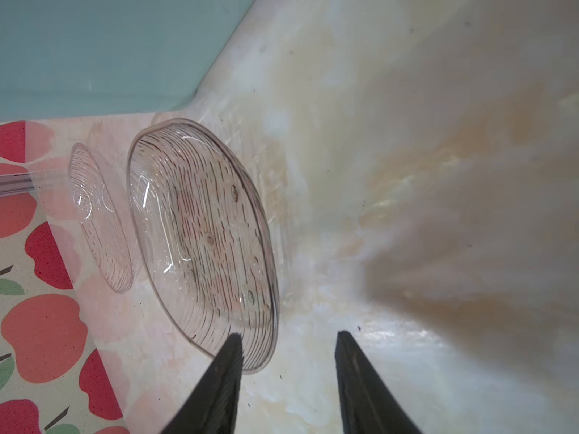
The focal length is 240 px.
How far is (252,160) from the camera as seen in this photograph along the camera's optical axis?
4.95 inches

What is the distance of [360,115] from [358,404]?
0.09 meters

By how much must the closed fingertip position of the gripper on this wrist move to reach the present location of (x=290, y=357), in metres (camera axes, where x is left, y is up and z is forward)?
(-0.002, -0.033, 0.054)

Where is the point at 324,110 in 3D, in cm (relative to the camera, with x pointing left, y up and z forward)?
(-1.4, 4.0, 9.5)

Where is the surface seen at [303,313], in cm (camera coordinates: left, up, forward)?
(-0.8, -4.8, 13.3)

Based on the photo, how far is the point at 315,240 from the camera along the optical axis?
11.5cm

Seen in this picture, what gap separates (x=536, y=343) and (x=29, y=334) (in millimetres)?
872

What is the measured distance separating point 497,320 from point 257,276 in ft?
0.36

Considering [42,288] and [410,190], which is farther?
[42,288]

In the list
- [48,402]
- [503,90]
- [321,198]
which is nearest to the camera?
[503,90]

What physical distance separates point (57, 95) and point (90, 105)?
0.045 ft

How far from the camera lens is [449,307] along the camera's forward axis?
8.8 centimetres

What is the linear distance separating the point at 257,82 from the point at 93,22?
60mm

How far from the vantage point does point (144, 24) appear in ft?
0.27

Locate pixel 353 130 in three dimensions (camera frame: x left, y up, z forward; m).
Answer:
(-0.024, 0.031, 0.091)

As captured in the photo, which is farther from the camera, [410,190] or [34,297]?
[34,297]

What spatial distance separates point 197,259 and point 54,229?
0.59 m

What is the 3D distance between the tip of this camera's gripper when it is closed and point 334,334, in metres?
0.04

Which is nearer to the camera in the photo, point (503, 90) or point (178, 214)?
point (503, 90)

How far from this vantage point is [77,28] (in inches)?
2.89

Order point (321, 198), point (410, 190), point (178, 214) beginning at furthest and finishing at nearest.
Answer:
point (178, 214), point (321, 198), point (410, 190)

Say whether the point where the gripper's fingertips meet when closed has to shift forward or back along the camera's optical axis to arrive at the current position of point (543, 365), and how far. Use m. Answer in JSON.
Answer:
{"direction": "back", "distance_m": 0.020}

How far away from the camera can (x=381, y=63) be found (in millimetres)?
79

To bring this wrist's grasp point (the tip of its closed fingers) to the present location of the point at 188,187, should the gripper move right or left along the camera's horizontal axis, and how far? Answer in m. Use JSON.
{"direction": "left", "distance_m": 0.069}

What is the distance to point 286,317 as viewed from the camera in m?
0.14

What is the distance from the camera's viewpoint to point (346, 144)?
0.09 metres

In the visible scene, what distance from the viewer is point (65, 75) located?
86 millimetres
